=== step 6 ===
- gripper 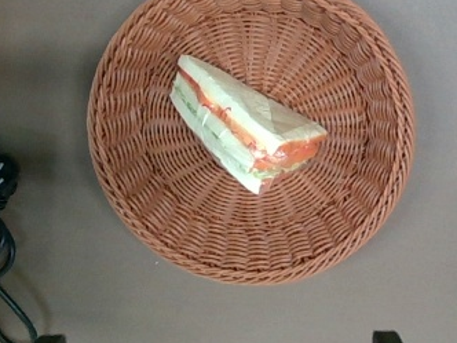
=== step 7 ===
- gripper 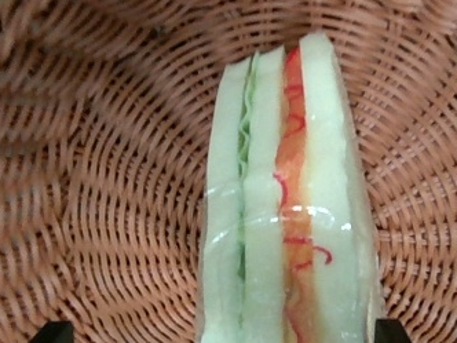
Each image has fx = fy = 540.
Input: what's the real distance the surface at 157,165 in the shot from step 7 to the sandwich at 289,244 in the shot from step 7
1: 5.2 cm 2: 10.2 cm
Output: 2
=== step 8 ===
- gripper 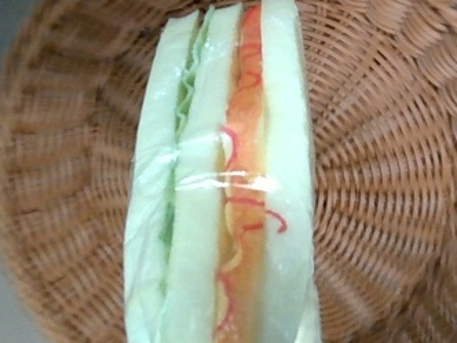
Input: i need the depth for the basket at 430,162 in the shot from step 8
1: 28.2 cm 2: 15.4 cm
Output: 1
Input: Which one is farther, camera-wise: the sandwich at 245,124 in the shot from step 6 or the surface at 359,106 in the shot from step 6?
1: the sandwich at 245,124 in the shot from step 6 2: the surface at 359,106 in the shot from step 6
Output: 2
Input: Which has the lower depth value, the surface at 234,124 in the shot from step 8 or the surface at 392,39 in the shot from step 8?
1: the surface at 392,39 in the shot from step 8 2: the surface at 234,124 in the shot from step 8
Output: 2
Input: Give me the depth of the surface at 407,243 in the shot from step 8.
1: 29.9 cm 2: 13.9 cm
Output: 1
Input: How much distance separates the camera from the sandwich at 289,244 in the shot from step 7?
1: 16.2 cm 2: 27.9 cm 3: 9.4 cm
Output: 1
